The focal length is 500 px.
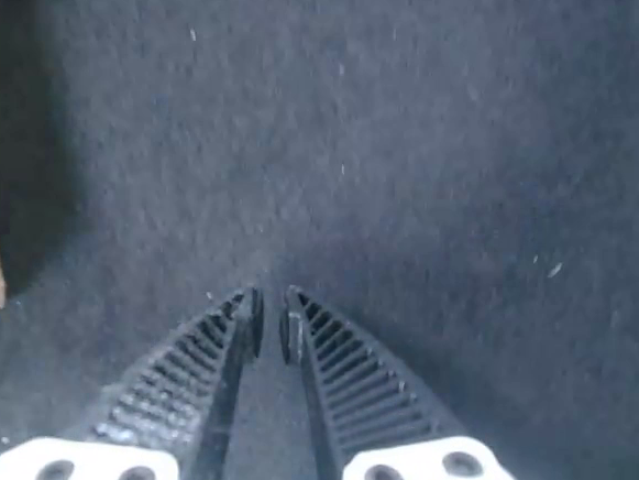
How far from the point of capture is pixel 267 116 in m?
0.14

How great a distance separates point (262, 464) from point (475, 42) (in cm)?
12.9

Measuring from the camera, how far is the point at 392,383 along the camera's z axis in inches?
3.75

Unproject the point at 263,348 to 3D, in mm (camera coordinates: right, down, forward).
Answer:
(-15, 29, 136)

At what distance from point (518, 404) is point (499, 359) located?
0.01m

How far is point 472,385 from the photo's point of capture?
0.14 metres

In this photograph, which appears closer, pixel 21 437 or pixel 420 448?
pixel 420 448

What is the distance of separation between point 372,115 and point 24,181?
0.10 m

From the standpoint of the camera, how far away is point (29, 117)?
14.3cm

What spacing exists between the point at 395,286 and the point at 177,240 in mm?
62

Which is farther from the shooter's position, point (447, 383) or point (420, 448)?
point (447, 383)

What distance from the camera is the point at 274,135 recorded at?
13.9 centimetres

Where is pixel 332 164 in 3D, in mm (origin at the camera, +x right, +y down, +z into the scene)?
(4, -21, 138)

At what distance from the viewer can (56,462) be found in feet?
0.24

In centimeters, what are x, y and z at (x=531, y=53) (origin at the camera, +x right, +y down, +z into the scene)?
(5.7, -5.0, 13.6)

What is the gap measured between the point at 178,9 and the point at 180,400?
0.11m

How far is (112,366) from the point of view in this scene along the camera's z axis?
140 mm

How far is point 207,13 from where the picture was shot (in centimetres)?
14.1

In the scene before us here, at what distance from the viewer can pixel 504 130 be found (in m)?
0.14

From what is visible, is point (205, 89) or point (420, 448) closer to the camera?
point (420, 448)

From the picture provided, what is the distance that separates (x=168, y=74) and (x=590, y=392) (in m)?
0.14
